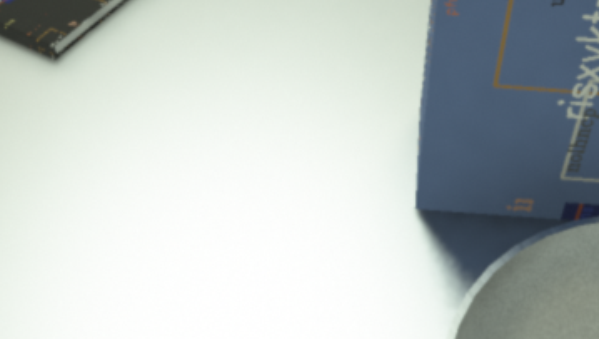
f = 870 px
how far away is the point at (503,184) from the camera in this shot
about 384 mm
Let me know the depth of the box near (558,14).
about 309 mm
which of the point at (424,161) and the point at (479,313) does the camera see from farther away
the point at (424,161)
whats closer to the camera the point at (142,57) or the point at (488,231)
the point at (488,231)
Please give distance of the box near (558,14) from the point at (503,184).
about 99 mm
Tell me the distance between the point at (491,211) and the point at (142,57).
about 206 mm
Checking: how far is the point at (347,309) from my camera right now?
about 373 mm
